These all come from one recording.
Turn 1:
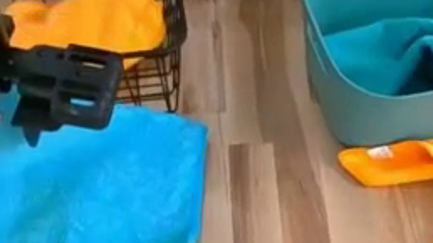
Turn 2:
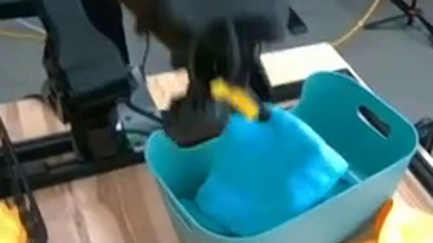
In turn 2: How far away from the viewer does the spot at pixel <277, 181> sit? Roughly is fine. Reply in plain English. Measured from the camera, the spot at pixel <277, 181> is 571 mm away.
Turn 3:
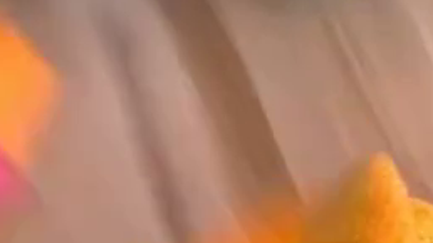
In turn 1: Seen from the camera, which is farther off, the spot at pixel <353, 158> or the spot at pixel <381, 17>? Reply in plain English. Checking the spot at pixel <353, 158> against the spot at pixel <381, 17>, the farther from the camera turns out to be the spot at pixel <381, 17>.
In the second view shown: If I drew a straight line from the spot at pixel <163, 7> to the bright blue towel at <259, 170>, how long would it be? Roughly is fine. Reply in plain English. distance from the spot at pixel <163, 7> to the bright blue towel at <259, 170> is roughly 251 mm
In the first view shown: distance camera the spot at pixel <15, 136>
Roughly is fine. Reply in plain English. The scene depth at the spot at pixel <15, 136> is 498 mm.
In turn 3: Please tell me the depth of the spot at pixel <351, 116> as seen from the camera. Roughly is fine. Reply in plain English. Relative to the camera, the spot at pixel <351, 116> sits at a depth of 390 mm.
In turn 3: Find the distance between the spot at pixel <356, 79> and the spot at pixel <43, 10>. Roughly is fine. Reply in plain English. The straight-line distance between the spot at pixel <356, 79> and the spot at pixel <43, 10> is 232 mm.
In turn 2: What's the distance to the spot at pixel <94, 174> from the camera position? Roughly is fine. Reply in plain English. The scene depth at the spot at pixel <94, 174> is 748 mm.
